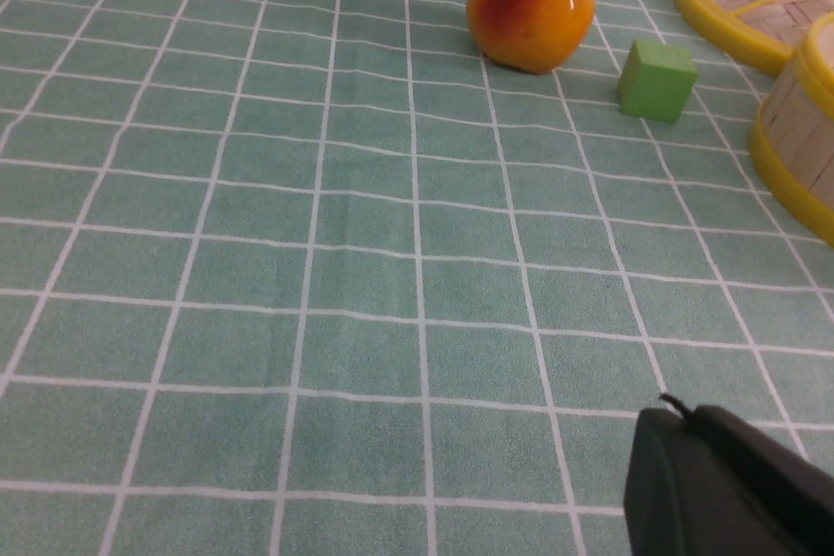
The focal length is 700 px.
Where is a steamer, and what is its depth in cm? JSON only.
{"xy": [832, 142], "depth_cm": 36.7}
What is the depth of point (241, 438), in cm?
24.0
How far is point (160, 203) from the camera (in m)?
0.322
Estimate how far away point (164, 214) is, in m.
0.316
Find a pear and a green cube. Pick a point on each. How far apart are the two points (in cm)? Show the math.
Pear: pixel (528, 29), depth ≈ 42.9 cm
Green cube: pixel (658, 79), depth ≈ 43.7 cm
Difference across the image ≈ 8.6 cm
Depth difference = 43.7 - 42.9 = 0.8 cm
Total distance = sqrt(difference across the image^2 + depth difference^2) = sqrt(8.6^2 + 0.8^2) = 8.6 cm
